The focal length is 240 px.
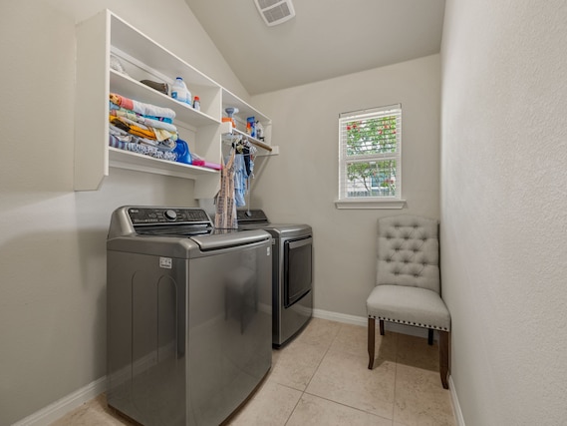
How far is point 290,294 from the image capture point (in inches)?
83.9

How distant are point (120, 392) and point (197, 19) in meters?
2.95

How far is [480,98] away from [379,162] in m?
1.59

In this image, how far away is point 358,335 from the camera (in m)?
2.24

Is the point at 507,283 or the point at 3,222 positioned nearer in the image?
the point at 507,283

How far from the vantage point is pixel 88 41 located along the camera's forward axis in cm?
142

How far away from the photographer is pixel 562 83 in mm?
402

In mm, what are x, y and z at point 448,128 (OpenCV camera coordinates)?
(1115, -568, 1583)

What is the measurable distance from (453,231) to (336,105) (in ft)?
5.89

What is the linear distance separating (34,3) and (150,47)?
1.72 ft

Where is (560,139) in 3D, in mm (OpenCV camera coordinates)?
(493, -131, 408)

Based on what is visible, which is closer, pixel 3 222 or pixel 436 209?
pixel 3 222

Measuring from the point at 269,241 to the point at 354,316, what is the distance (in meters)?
1.43

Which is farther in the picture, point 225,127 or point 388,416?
point 225,127

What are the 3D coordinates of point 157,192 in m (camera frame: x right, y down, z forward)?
(-0.99, -0.16, 1.99)

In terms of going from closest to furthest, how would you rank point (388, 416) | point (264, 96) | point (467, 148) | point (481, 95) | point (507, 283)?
point (507, 283)
point (481, 95)
point (467, 148)
point (388, 416)
point (264, 96)

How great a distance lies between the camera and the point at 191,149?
88.9 inches

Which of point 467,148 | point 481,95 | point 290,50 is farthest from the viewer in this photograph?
point 290,50

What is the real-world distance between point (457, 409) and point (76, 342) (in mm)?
2196

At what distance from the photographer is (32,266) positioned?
1.33m

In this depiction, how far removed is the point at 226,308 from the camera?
1.31m

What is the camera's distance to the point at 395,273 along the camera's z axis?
84.8 inches

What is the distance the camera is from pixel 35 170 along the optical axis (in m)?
1.35
